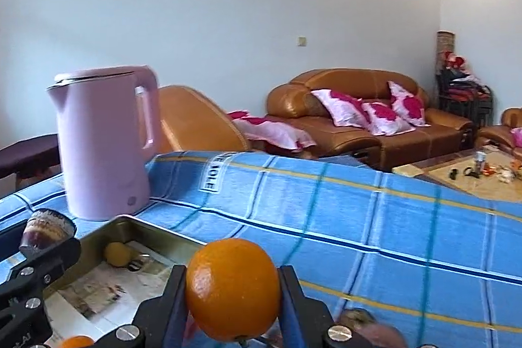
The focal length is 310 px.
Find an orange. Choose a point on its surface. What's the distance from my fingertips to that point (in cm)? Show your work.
Where the fingertips would meet: at (232, 279), depth ≈ 12.9 cm
Orange: at (233, 293), depth ≈ 9.9 cm
Ahead = object depth - fingertip depth = 9.9 - 12.9 = -3.0 cm
Right of the fingertips ≈ 0.0 cm
Down from the fingertips ≈ -0.4 cm
Distance = sqrt(ahead^2 + right^2 + down^2) = sqrt((-3.0)^2 + 0.0^2 + (-0.4)^2) = 3.0 cm
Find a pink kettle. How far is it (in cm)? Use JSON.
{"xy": [105, 155], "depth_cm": 39.4}
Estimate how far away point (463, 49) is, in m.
2.85
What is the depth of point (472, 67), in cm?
280.8
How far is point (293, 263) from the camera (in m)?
0.32
